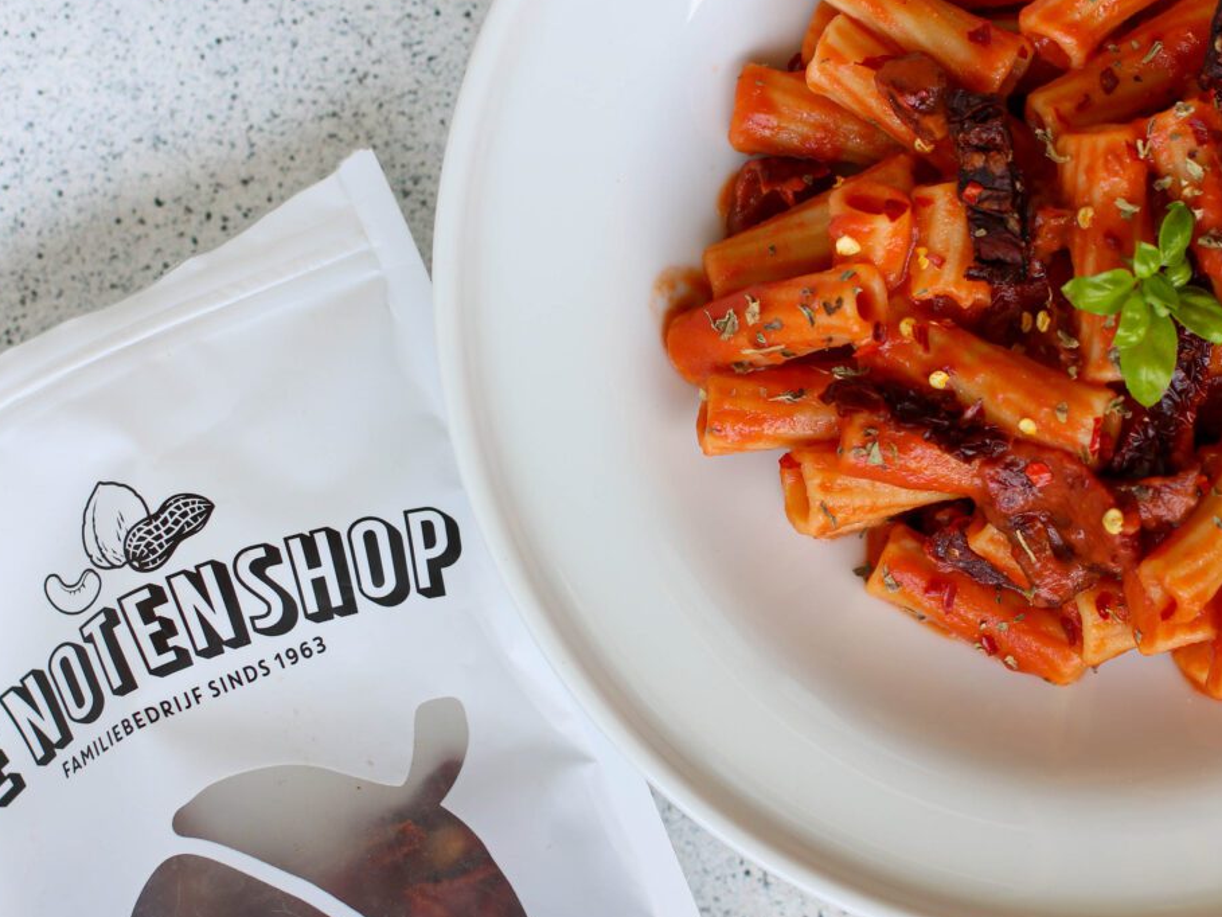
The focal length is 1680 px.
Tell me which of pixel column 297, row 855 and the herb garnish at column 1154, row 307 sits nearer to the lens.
herb garnish at column 1154, row 307

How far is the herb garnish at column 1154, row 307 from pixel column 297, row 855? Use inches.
11.1

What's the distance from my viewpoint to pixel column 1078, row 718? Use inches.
16.8

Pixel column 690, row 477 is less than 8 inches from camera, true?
Nope.

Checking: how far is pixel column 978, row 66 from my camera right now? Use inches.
15.9

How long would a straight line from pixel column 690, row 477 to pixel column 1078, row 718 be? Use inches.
4.6

